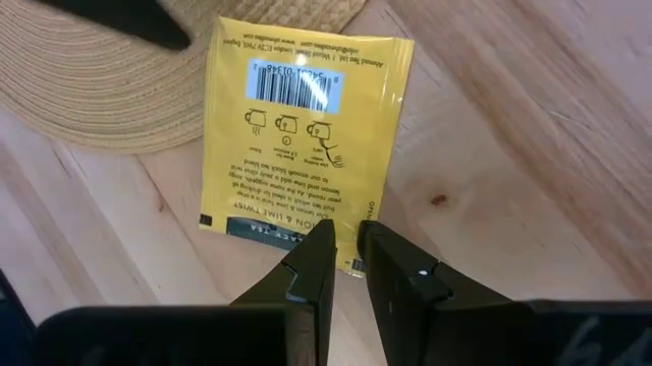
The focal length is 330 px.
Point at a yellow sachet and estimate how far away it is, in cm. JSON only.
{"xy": [307, 86], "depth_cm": 9.1}
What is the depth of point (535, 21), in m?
0.072
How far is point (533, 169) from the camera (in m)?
0.078
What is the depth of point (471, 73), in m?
0.079
